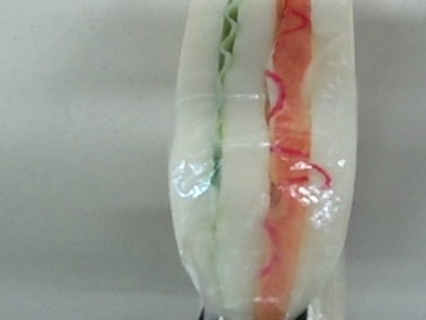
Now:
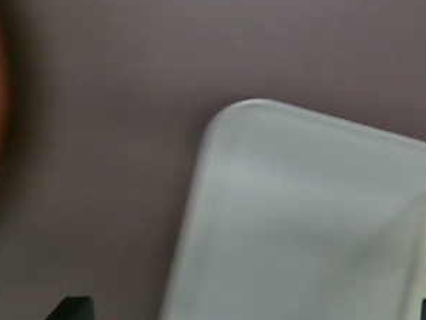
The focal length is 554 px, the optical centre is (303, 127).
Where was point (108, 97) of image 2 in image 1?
out of view
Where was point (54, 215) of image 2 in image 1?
out of view
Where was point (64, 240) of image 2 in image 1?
out of view
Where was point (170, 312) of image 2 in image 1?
out of view
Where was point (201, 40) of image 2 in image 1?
out of view
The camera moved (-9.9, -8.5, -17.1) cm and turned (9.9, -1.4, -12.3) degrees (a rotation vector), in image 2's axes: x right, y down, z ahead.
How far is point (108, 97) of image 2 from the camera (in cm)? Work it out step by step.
Match in image 1: out of view, so can't triangulate
Estimated depth ~ 36.7 cm
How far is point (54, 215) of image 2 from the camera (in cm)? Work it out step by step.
Match in image 1: out of view, so can't triangulate
Estimated depth ~ 38.1 cm
